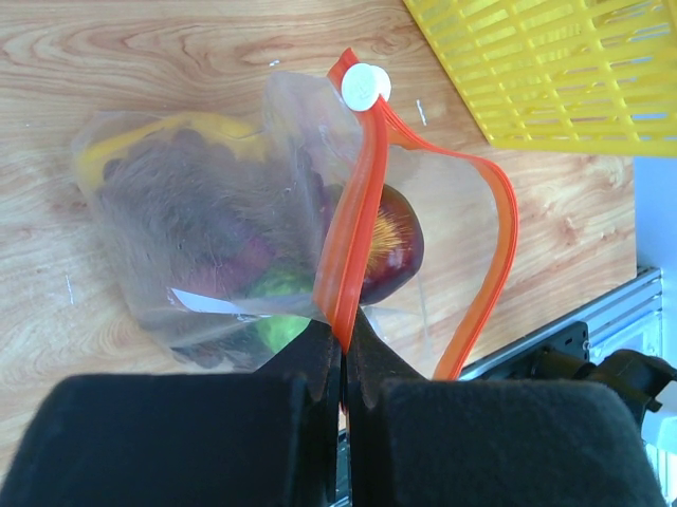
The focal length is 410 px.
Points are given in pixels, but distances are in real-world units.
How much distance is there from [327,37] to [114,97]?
18.2cm

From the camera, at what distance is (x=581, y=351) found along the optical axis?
587 mm

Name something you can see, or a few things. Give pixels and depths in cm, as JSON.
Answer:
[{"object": "dark red fruit", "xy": [390, 247], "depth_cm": 22.4}]

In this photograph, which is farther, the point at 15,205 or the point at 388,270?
the point at 15,205

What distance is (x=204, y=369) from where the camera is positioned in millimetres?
340

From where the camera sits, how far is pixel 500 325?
1.680 ft

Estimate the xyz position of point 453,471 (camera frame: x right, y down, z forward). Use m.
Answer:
(0.008, 0.016, 0.030)

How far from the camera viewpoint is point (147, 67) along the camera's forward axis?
11.81 inches

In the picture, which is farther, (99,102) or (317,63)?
(317,63)

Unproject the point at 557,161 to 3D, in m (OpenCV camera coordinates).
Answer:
(0.272, -0.123, 0.524)

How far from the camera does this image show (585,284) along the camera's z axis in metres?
0.585

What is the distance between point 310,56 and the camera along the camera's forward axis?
1.168 feet

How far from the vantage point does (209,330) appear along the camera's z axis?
12.81 inches

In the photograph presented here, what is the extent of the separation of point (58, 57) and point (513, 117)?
1.223 ft

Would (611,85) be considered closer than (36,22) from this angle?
No

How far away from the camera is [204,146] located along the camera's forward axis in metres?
0.318

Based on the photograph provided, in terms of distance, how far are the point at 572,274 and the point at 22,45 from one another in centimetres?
62.7

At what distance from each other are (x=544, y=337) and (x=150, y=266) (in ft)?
1.593
